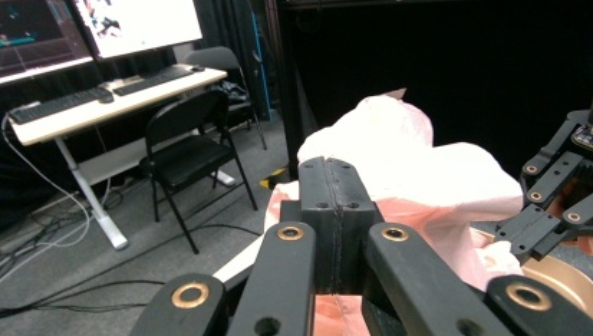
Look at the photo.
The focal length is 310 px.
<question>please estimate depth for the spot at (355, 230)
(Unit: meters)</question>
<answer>0.085</answer>
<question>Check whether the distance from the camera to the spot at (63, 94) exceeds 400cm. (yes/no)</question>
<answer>No</answer>
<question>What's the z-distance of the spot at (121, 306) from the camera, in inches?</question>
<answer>55.1</answer>
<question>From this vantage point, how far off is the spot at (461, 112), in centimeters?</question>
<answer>122.7</answer>
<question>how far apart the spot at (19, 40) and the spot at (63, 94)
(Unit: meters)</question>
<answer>0.345</answer>
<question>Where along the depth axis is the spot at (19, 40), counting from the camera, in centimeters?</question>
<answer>150.8</answer>
